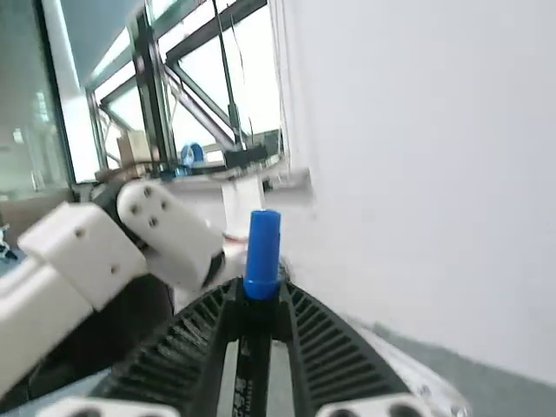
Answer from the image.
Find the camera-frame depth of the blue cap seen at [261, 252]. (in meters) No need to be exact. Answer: The camera is 0.12 meters from the blue cap seen at [261, 252].
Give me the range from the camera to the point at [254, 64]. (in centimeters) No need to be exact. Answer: 104 centimeters.
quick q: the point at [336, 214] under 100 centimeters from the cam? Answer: yes
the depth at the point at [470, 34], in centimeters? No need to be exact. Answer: Maybe 48 centimeters.
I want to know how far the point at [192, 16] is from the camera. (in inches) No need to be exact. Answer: Close to 53 inches.
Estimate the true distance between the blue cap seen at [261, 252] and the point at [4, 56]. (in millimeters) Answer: My estimate is 3428 millimeters.
